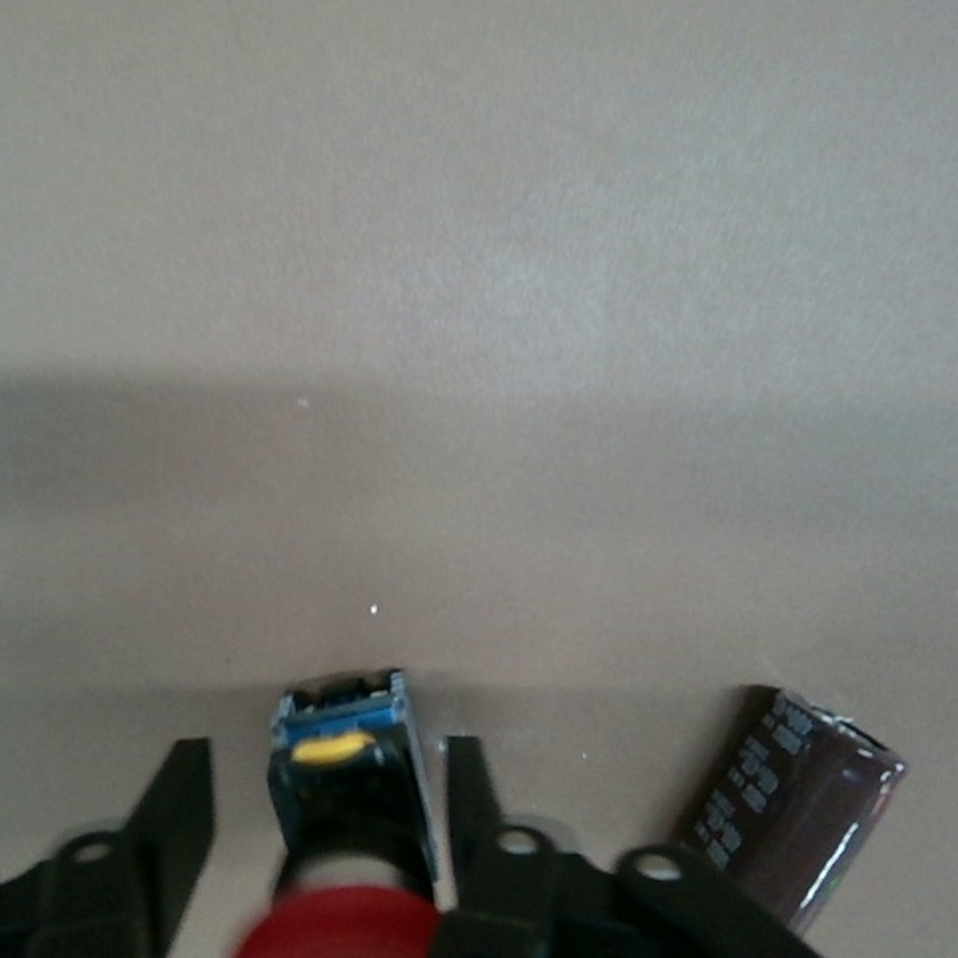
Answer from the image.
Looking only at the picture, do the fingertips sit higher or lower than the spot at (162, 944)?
higher

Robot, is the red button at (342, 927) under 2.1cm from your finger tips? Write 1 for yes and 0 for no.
0

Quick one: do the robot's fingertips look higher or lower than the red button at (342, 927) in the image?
higher

